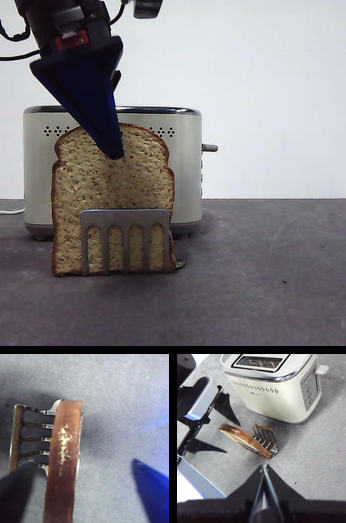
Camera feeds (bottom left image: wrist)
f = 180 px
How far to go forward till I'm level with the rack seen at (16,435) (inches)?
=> 3.9
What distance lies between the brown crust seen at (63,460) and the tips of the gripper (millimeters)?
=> 29
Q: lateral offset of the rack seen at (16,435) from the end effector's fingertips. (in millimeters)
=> left by 87
